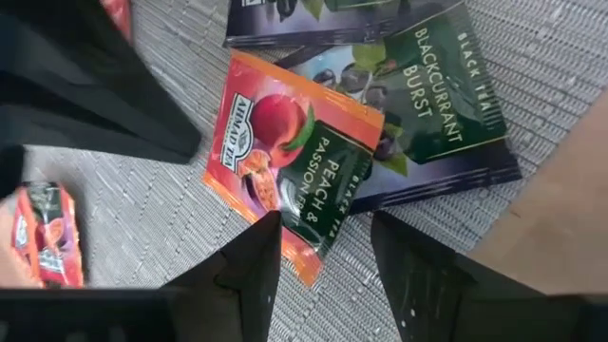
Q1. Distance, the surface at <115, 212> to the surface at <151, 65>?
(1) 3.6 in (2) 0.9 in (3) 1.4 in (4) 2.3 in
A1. 1

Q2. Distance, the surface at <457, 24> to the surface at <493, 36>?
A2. 0.4 in.

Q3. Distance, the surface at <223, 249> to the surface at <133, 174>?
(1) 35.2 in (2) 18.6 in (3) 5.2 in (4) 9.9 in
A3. 3

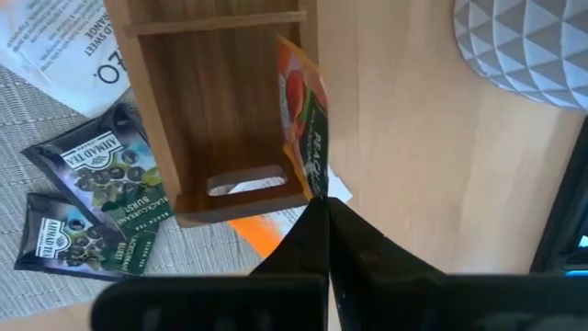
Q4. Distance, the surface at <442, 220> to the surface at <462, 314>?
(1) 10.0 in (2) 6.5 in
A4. 1

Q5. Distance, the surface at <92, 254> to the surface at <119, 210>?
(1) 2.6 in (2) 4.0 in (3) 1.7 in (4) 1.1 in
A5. 3

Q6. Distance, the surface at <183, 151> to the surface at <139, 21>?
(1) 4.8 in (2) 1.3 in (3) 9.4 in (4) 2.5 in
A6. 4

